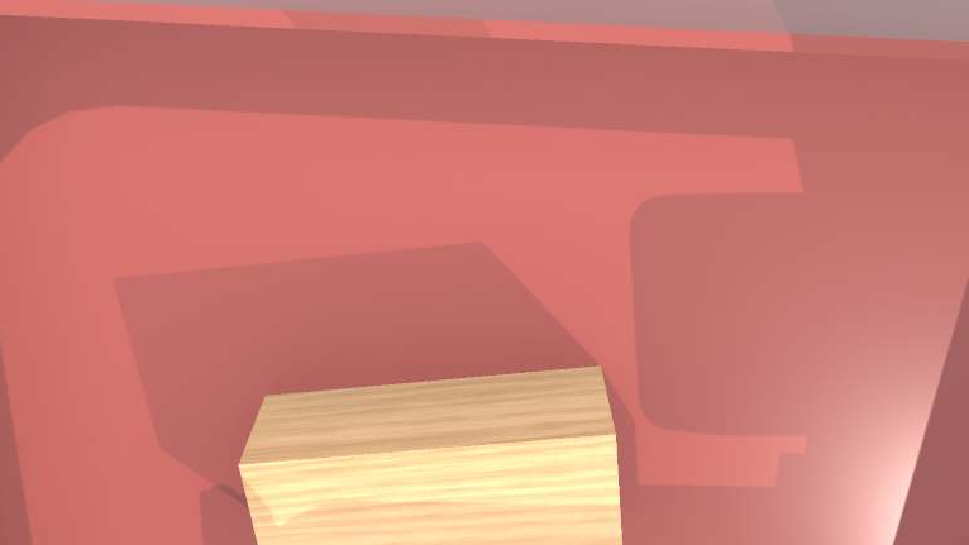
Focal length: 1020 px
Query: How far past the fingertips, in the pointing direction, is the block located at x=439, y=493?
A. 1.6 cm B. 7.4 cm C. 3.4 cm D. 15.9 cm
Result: B.
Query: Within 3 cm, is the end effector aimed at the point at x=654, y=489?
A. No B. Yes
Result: A.
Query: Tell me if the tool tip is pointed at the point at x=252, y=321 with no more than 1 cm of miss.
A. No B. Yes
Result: A.
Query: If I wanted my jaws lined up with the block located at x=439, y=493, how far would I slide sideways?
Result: Right by 1.2 cm
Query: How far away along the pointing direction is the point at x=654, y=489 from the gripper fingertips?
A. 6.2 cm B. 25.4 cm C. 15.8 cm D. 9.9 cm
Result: D.
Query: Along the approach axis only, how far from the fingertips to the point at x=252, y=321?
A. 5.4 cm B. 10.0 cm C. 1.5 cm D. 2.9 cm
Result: B.
